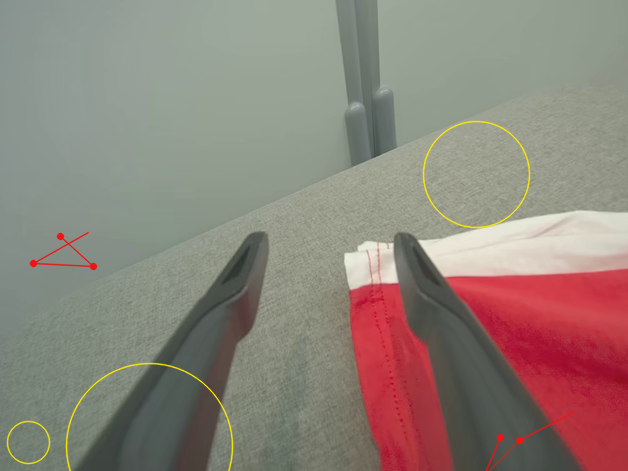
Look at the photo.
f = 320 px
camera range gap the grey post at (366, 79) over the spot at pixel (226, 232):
30 centimetres
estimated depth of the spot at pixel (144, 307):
18 centimetres
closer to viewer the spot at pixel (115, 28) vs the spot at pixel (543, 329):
the spot at pixel (543, 329)
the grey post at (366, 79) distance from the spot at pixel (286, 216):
40 centimetres
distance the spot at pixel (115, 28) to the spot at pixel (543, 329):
46 centimetres
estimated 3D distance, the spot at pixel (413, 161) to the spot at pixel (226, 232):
14 centimetres
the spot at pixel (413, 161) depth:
22 centimetres
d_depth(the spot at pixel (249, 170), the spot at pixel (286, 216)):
31 centimetres
